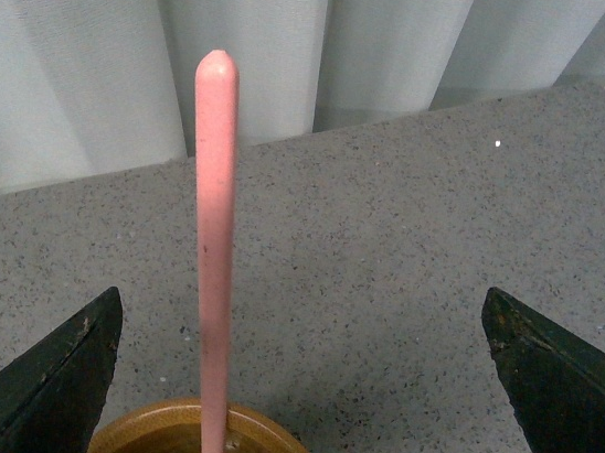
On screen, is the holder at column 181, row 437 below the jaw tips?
yes
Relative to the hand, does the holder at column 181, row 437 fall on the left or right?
left
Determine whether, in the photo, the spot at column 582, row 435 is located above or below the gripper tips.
below
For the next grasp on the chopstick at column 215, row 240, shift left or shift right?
left
